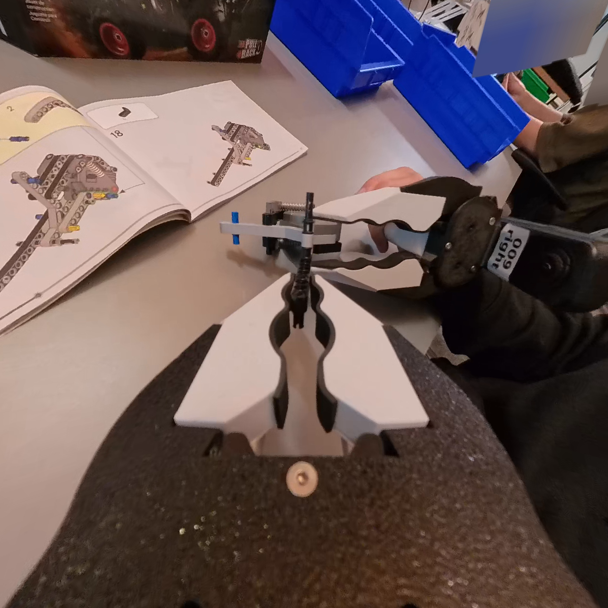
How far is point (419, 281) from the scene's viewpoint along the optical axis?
215 millimetres

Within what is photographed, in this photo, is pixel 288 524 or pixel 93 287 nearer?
pixel 288 524

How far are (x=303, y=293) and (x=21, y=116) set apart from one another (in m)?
0.224

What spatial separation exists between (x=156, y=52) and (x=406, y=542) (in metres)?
0.421

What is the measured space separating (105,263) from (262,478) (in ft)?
0.628

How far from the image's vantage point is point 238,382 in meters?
0.074

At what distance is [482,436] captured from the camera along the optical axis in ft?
0.201

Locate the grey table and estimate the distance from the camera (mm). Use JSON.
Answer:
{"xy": [98, 362], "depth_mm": 154}

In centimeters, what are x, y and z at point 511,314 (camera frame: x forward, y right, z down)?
(25.5, 20.8, 1.1)

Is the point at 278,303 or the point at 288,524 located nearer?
the point at 288,524

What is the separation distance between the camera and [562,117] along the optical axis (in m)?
0.767

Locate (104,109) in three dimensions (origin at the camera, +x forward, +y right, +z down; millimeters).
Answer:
(216, -169, -165)

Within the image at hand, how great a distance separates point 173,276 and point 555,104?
114.85 inches

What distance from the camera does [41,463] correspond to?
0.127m

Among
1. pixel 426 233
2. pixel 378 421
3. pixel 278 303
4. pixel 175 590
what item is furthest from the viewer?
pixel 426 233

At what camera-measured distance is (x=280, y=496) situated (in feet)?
0.156

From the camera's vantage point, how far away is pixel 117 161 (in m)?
0.181

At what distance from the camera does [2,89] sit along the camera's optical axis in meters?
0.193
